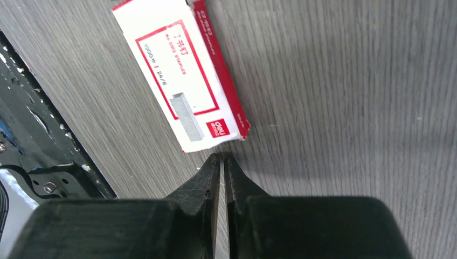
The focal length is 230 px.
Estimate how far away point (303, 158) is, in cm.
13.5
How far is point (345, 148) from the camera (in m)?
0.124
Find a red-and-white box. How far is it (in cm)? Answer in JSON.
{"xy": [167, 27], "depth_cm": 9.8}
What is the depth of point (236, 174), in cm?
10.8
